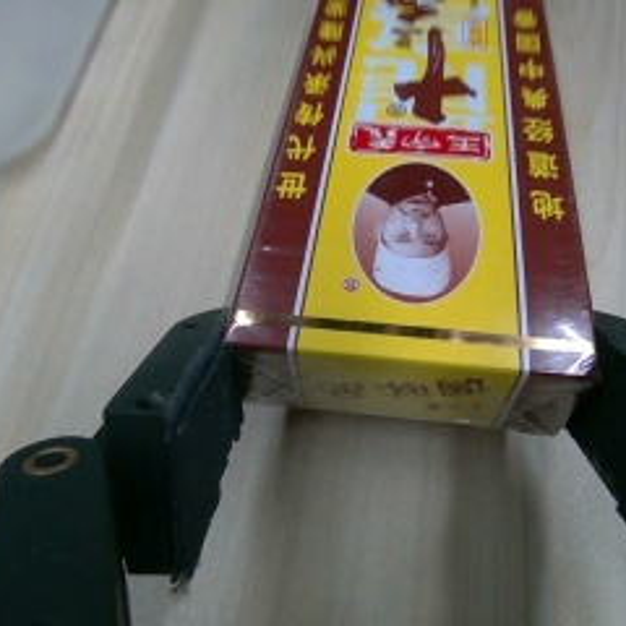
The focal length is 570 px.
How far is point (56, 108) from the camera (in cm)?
15.9
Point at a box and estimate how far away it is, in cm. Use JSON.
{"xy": [413, 311], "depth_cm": 8.1}
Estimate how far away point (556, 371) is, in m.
0.077
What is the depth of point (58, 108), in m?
0.159
